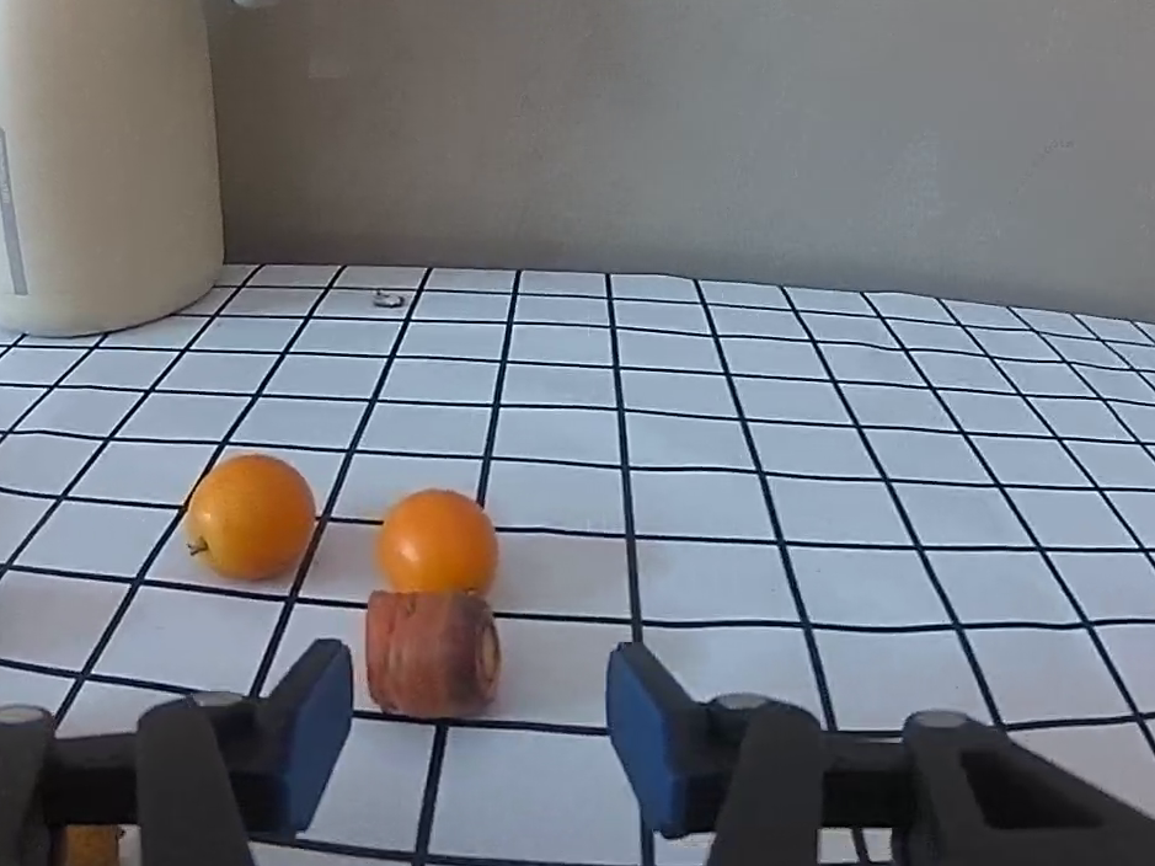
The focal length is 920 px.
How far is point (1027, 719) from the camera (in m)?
0.201
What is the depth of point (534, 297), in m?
0.451
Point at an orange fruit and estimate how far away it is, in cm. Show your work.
Location: (249, 517)
Edges: (222, 575), (279, 459)
Apparent size = √((279 - 222)² + (575 - 459)²) = 129 px
Real size ≈ 3.6 cm
Distance from the camera = focal length × real size / apparent size = 920 × 3.6 / 129 = 25.7 cm
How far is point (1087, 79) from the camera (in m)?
0.414
